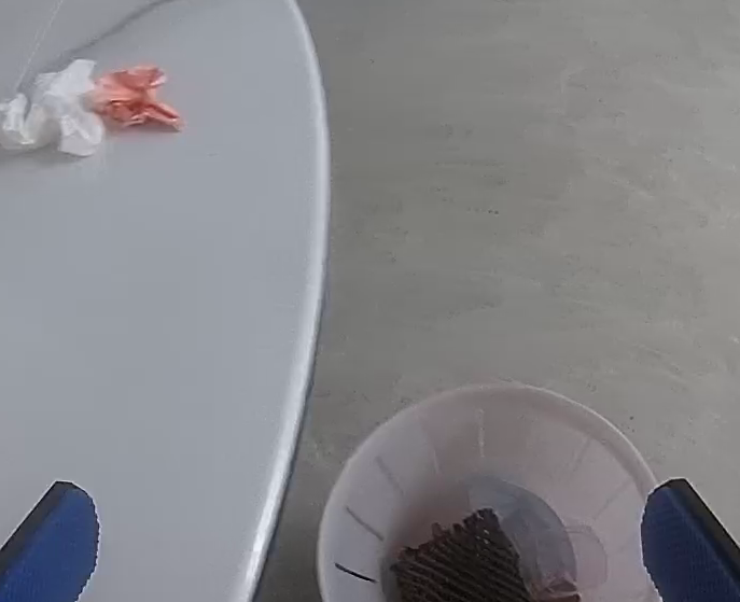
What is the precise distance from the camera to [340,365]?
3.685ft

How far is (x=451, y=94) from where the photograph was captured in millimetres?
1431

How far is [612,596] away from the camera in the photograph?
48.0 cm

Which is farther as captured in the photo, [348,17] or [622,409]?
[348,17]

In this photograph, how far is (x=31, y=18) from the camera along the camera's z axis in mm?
495

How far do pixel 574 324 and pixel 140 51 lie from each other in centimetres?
87.5

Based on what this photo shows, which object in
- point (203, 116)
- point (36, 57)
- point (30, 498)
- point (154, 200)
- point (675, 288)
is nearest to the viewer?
point (30, 498)

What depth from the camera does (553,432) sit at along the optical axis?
512mm

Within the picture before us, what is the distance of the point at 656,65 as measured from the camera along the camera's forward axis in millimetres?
1406

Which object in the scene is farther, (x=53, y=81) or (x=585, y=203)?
(x=585, y=203)

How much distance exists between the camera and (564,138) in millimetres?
1322

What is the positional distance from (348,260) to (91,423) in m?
0.970

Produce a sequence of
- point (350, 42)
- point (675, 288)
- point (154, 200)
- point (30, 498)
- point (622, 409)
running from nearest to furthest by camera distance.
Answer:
point (30, 498)
point (154, 200)
point (622, 409)
point (675, 288)
point (350, 42)

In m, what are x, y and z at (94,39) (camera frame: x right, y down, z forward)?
(-0.210, -0.200, 0.449)

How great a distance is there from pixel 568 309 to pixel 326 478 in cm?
49.8

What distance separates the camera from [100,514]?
0.838 ft

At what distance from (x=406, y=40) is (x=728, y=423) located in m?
1.148

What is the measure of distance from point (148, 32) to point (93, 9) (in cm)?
9.1

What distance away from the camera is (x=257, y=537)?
24.4cm

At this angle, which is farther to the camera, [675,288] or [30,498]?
[675,288]

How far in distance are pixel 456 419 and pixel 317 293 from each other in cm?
26.3

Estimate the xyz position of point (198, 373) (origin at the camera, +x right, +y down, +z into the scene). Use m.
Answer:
(-0.075, 0.032, 0.284)

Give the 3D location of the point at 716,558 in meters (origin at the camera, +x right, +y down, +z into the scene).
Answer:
(0.050, 0.037, 0.081)
